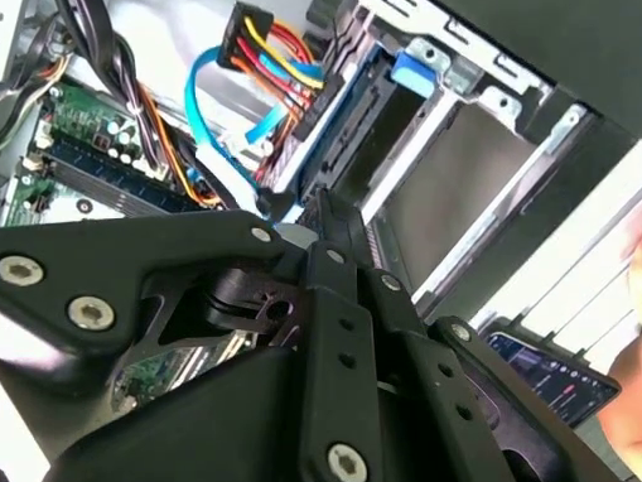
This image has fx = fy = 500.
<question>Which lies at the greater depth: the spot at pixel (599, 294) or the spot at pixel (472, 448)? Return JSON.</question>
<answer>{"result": "spot at pixel (599, 294)"}</answer>
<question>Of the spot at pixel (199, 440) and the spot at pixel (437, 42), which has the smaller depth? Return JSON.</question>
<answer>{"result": "spot at pixel (199, 440)"}</answer>
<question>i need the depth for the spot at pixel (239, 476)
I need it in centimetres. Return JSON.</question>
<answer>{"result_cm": 6.3}</answer>
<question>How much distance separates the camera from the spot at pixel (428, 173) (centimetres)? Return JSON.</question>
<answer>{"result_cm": 34.0}</answer>
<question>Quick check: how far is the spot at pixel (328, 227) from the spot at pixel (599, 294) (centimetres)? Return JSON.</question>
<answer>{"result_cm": 38.7}</answer>
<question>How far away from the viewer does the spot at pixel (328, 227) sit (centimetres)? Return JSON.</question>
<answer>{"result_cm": 14.1}</answer>
